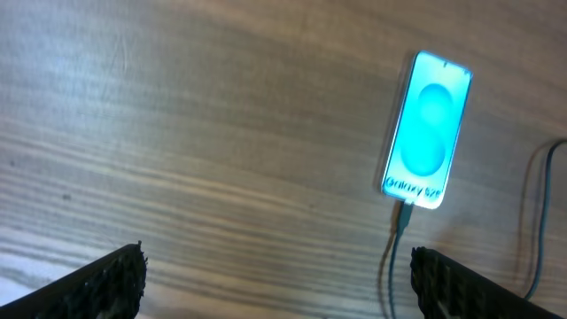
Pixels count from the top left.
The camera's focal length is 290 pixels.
Measure how much further back point (316, 206) is relative to point (132, 57). [cm] A rough figure will do.
=> 4
Measure how much further back point (490, 207) is relative to point (229, 163). [cm] A rough figure will do.
=> 7
What is the depth value of point (241, 295) (cm)? A rough figure will do.
=> 26
